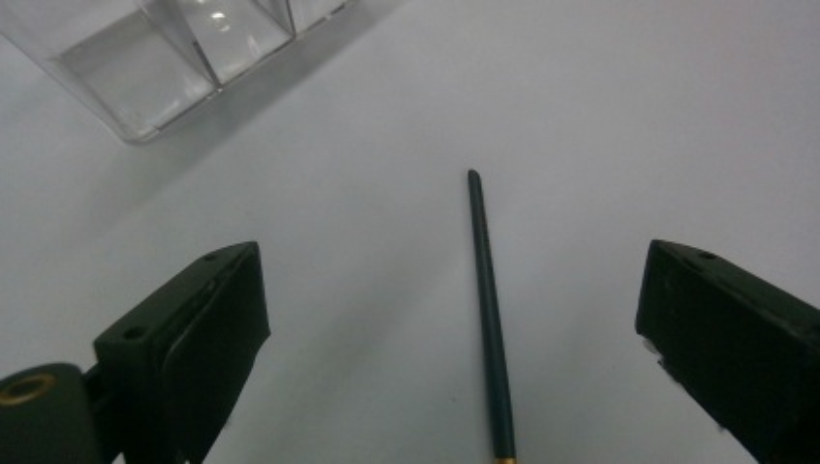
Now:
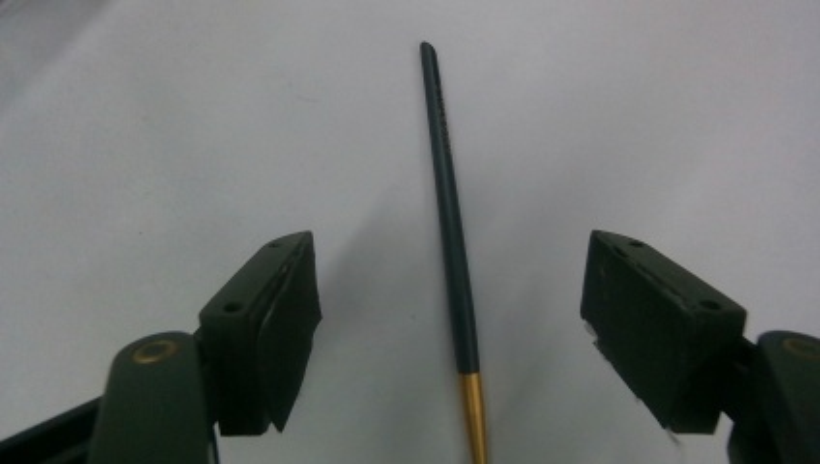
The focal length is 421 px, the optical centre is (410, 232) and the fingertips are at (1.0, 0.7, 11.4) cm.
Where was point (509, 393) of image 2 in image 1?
out of view
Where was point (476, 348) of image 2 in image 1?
[512, 428]
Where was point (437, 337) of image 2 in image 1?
[475, 418]
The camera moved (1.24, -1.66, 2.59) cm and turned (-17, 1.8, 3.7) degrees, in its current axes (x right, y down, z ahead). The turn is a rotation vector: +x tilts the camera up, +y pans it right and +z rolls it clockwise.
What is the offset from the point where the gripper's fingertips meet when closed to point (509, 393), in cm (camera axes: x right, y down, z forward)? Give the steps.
Match in image 1: out of view, so can't triangulate
Estimated depth ~ 14.6 cm
Right of the camera = (x - centre x) * depth / focal length = (509 - 410) * 14.6 / 421 = 3.4 cm
Down from the camera = (y - centre y) * depth / focal length = (393 - 232) * 14.6 / 421 = 5.6 cm
From the fingertips = (right, down, depth) - fingertips = (3.4, 5.6, 14.6) - (1.0, 0.7, 11.4) = (2.4, 4.9, 3.2) cm
Between the fingers? no
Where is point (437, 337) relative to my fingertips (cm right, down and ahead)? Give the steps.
Match in image 1: (475, 418)
Lens distortion: small
Without the rotation = (475, 418) rotated by (17, -1.8, -3.7) degrees = (464, 278)
Shift in y = 278 - 337 = -59 px
Pixels from centre = 278 - 232 = 46 px
Depth = (focal length * move down - pixels from centre * move ahead) / shift = (421 * (-1.66) - 46 * 2.59) / (-59) = (-698.86 - 119.14) / (-59) = -818 / (-59) = 13.9 cm
Right of the camera = (x - centre x) * depth / focal length = (437 - 410) * 13.9 / 421 = 0.9 cm
Down from the camera = (y - centre y) * depth / focal length = (337 - 232) * 13.9 / 421 = 3.5 cm
From the fingertips = (right, down, depth) - fingertips = (0.9, 3.5, 13.9) - (1.0, 0.7, 11.4) = (-0.1, 2.8, 2.5) cm
Between the fingers? no
